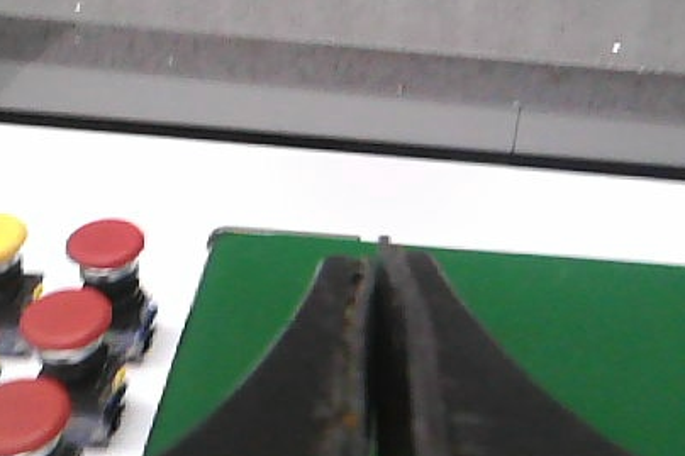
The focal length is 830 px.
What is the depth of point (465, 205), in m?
0.58
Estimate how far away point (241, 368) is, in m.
0.36
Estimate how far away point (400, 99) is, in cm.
61.1
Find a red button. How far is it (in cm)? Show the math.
Pixel: (61, 321)
Endpoints: (21, 319), (111, 319)
Apparent size = 111 - 21 = 90 px
Physical size: about 3.9 cm
Depth = focal length * physical size / apparent size = 830 * 3.9 / 90 = 36.0 cm
